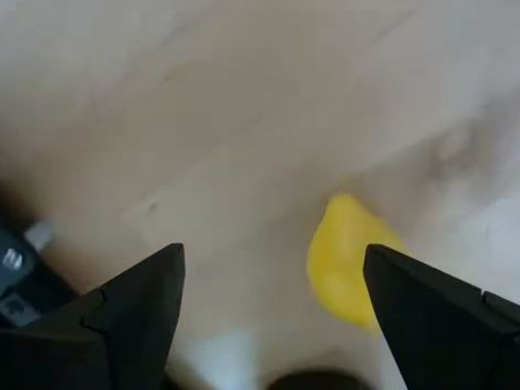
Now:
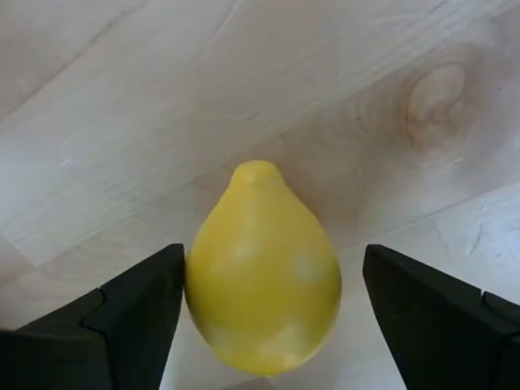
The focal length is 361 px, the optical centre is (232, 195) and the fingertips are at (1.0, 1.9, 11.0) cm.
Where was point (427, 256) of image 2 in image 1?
[453, 247]
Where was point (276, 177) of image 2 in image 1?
[355, 204]
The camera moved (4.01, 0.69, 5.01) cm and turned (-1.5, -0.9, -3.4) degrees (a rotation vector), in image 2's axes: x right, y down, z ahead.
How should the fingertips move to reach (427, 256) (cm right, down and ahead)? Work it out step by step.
In image 1: (453, 247)
Lens distortion: small
Corrected for the turn = (453, 247) rotated by (1.5, 0.9, 3.4) degrees = (457, 251)
Disparity in x = 457 - 427 = 30 px
Pixels from centre = 457 - 232 = 225 px
Depth = (focal length * move right - pixels from centre * move ahead) / disparity = (361 * 4.01 - 225 * 5.01) / 30 = (1447.61 - 1127.25) / 30 = 320.36 / 30 = 10.7 cm
Right of the camera = (x - centre x) * depth / focal length = (427 - 232) * 10.7 / 361 = 5.8 cm
Down from the camera = (y - centre y) * depth / focal length = (256 - 195) * 10.7 / 361 = 1.8 cm
From the fingertips = (right, down, depth) - fingertips = (5.8, 1.8, 10.7) - (1.0, 1.9, 11.0) = (4.8, -0.1, -0.3) cm
Between the fingers? maybe
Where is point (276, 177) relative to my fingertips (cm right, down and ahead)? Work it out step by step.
In image 1: (355, 204)
Lens distortion: small
Corrected for the turn = (355, 204) rotated by (1.5, 0.9, 3.4) degrees = (361, 202)
Disparity in x = 361 - 276 = 85 px
Pixels from centre = 361 - 232 = 129 px
Depth = (focal length * move right - pixels from centre * move ahead) / disparity = (361 * 4.01 - 129 * 5.01) / 85 = (1447.61 - 646.29) / 85 = 801.32 / 85 = 9.4 cm
Right of the camera = (x - centre x) * depth / focal length = (276 - 232) * 9.4 / 361 = 1.1 cm
Down from the camera = (y - centre y) * depth / focal length = (177 - 195) * 9.4 / 361 = -0.5 cm
From the fingertips = (right, down, depth) - fingertips = (1.1, -0.5, 9.4) - (1.0, 1.9, 11.0) = (0.1, -2.4, -1.6) cm
Between the fingers? no
